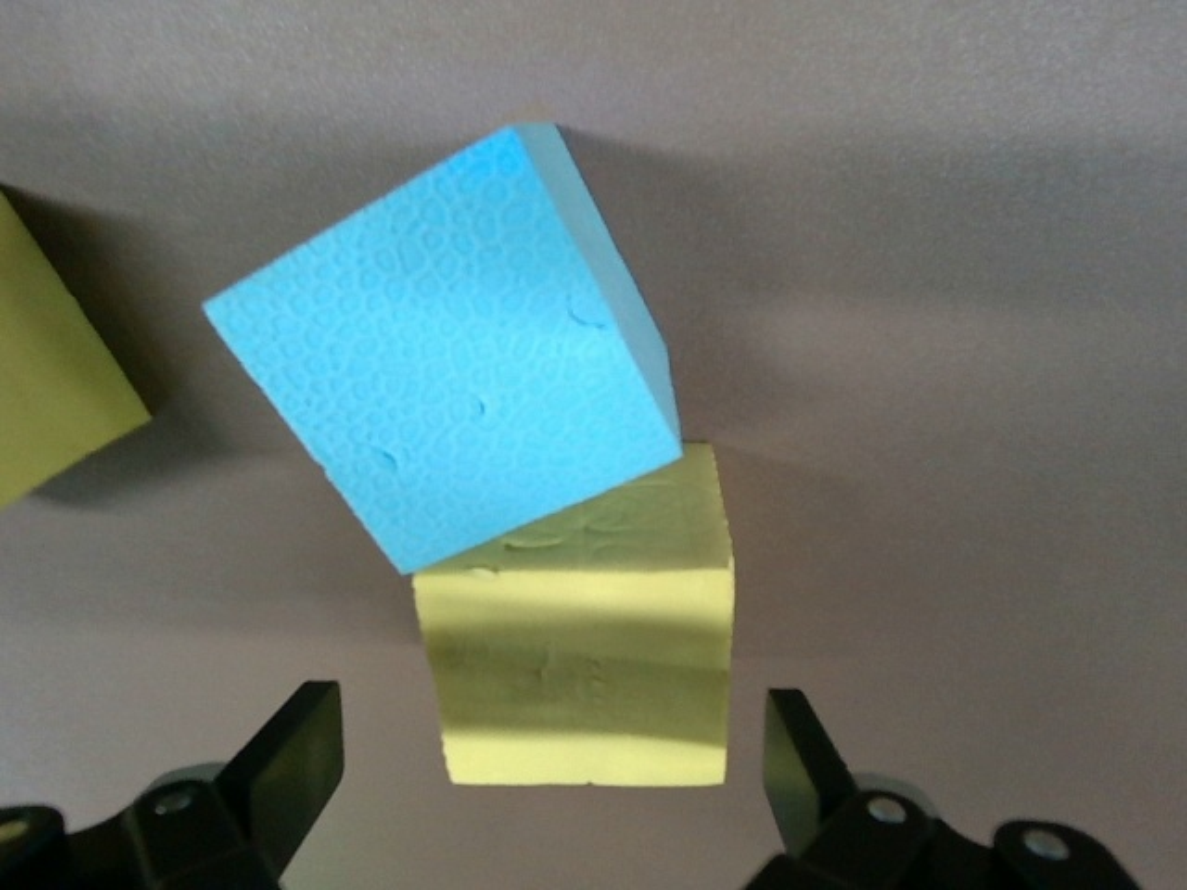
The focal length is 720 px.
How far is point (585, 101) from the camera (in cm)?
15.3
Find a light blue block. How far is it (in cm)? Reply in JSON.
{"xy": [459, 351], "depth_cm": 11.5}
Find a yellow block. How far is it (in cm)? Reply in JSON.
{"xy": [579, 631], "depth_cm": 14.3}
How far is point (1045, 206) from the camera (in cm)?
15.8
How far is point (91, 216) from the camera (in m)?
0.168
